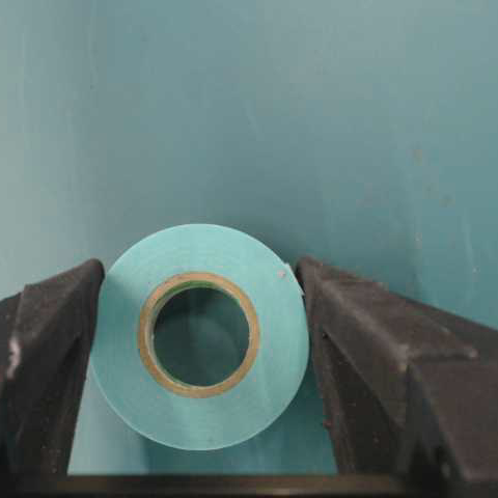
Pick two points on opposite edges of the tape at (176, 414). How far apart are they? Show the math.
Actual span ~ 5.2 cm
Edge pixels: (186, 448), (218, 226)
Apparent span = sqrt((218 - 186)**2 + (448 - 226)**2) = 224 px
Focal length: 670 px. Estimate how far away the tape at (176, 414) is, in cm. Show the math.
Distance from the camera = focal length * actual span / apparent span = 670 * 5.2 / 224 = 15.6 cm
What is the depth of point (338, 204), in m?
0.173
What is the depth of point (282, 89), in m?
0.178
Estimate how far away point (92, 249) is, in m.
0.179
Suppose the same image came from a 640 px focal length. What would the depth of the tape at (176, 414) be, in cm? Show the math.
Distance from the camera = focal length * actual span / apparent span = 640 * 5.2 / 224 = 14.9 cm
